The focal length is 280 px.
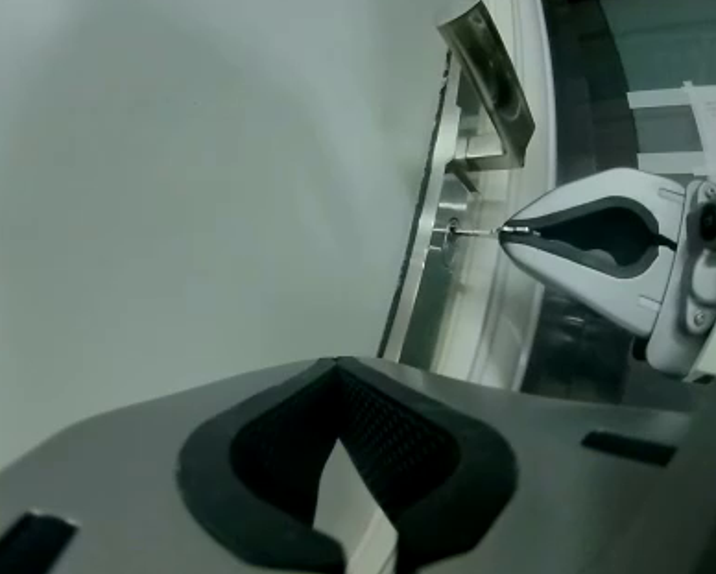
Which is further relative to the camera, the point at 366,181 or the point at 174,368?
the point at 366,181

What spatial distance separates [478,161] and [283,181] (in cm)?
15.7

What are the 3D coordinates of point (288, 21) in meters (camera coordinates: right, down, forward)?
(-0.032, -0.125, 0.092)

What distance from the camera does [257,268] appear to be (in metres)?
0.12

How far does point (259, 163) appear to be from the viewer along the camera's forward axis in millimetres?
104

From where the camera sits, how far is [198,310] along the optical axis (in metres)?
0.10

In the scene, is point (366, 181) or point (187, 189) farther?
point (366, 181)

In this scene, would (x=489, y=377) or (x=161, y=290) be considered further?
(x=489, y=377)

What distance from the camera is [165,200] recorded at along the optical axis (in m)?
0.08

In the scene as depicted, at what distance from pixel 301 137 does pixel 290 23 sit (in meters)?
0.06

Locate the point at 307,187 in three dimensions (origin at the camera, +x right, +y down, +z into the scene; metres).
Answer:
(-0.024, -0.046, 0.123)

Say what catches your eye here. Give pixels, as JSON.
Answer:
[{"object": "key", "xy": [478, 233]}]

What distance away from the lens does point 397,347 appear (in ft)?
0.62

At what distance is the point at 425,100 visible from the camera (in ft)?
0.57

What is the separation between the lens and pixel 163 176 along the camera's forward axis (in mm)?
79

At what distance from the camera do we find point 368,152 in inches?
5.71

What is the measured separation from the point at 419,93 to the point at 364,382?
190mm

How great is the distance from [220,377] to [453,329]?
187 mm
